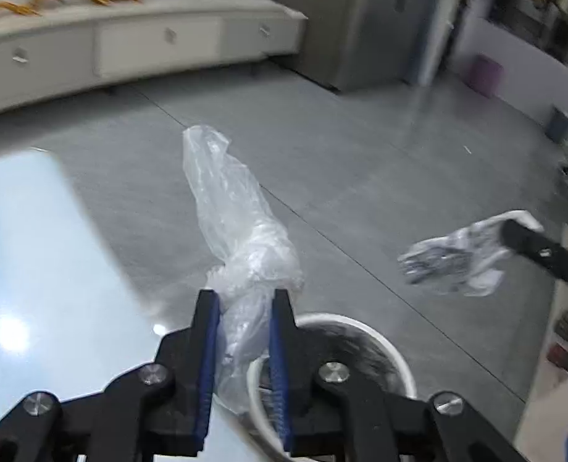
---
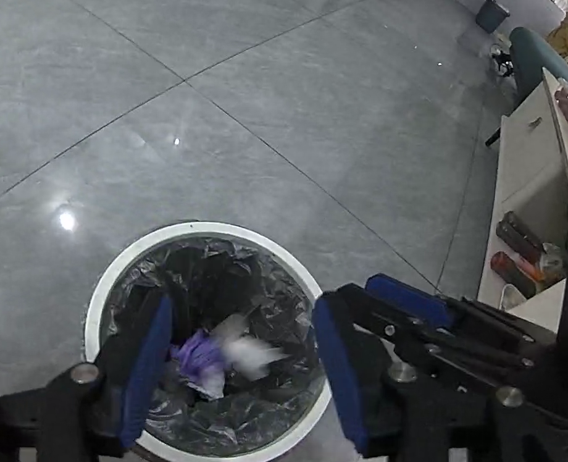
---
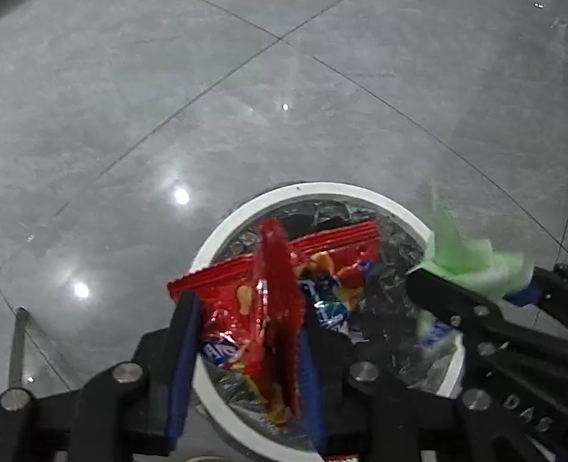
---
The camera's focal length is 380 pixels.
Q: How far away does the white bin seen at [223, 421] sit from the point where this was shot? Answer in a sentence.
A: It's 25.6 centimeters away.
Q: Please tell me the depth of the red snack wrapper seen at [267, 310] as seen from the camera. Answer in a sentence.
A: I'd say 10.5 centimeters.
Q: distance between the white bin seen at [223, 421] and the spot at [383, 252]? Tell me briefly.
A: Roughly 19.3 centimeters in a straight line.
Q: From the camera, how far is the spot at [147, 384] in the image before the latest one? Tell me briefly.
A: About 8.8 centimeters.
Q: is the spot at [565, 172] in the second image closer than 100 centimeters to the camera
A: Yes.
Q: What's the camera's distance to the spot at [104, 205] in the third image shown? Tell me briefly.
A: 59.4 centimeters or so.
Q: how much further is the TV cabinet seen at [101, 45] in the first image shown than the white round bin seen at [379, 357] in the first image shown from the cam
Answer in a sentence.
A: The TV cabinet seen at [101, 45] in the first image shown is 62.0 centimeters farther back.
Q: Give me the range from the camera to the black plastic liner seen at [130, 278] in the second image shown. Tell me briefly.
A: Maybe 33.3 centimeters.
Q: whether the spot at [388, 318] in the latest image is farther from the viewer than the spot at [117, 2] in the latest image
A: No.
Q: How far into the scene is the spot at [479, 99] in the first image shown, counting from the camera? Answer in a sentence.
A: I'd say 297.8 centimeters.
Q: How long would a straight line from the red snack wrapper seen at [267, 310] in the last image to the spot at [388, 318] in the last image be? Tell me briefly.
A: Close to 26.9 centimeters.
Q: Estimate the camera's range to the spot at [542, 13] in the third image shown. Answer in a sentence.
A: It's roughly 113.4 centimeters from the lens.
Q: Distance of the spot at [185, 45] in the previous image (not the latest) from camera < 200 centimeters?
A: Yes.
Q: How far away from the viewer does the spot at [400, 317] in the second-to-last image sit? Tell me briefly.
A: Close to 17.7 centimeters.
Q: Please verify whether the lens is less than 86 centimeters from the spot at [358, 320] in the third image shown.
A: Yes.
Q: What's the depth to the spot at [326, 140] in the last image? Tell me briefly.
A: Approximately 69.2 centimeters.
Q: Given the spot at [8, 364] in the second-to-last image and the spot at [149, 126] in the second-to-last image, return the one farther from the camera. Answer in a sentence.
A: I think the spot at [149, 126] in the second-to-last image.
